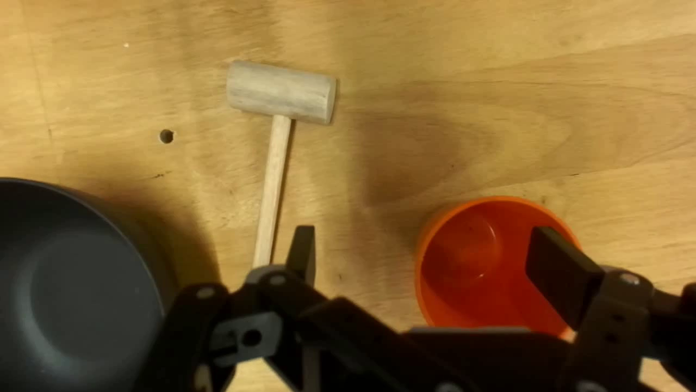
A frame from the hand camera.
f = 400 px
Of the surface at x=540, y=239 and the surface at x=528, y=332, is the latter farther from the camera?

No.

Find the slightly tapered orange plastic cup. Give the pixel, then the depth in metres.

x=462, y=256, 0.261 m

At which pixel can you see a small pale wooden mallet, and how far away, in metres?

x=281, y=100, 0.238 m

